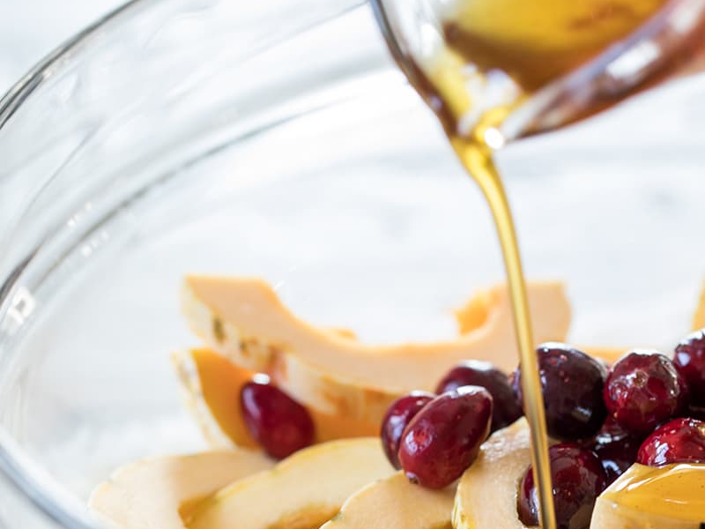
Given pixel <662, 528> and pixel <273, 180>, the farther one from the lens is pixel <273, 180>.
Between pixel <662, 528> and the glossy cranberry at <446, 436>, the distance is 0.04 m.
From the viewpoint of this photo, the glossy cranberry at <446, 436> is 0.41 m away.
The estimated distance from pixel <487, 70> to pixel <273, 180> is 0.15 m.
